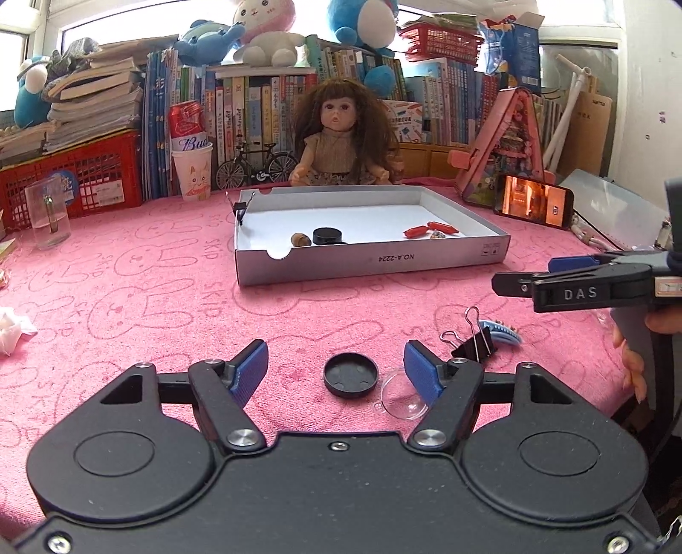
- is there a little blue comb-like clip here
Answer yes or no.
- yes
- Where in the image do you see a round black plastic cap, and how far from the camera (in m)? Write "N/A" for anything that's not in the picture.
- (351, 375), 0.187 meters
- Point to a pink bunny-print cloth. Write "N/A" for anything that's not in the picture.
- (128, 298)
